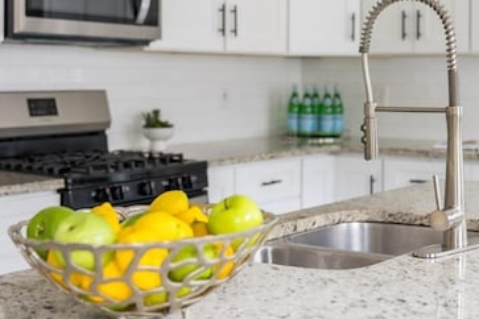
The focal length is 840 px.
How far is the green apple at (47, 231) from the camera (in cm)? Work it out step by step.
Endpoints: (67, 207), (39, 257)
Physical span ~ 7.5 cm
Span in the image = sqrt((67 - 39)**2 + (257 - 207)**2) = 57 px
Depth = focal length * physical span / span in the image = 840 * 7.5 / 57 = 110.5 cm
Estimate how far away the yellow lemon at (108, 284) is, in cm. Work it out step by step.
Endpoints: (76, 286), (121, 269)
Physical span ~ 5.8 cm
Span in the image = sqrt((121 - 76)**2 + (286 - 269)**2) = 48 px
Depth = focal length * physical span / span in the image = 840 * 5.8 / 48 = 101.5 cm
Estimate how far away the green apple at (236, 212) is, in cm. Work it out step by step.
Endpoints: (207, 225), (263, 214)
Physical span ~ 7.7 cm
Span in the image = sqrt((263 - 207)**2 + (225 - 214)**2) = 57 px
Depth = focal length * physical span / span in the image = 840 * 7.7 / 57 = 113.5 cm
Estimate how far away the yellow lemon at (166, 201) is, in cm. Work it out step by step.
Endpoints: (148, 206), (189, 206)
Physical span ~ 6.0 cm
Span in the image = 189 - 148 = 41 px
Depth = focal length * physical span / span in the image = 840 * 6.0 / 41 = 122.9 cm
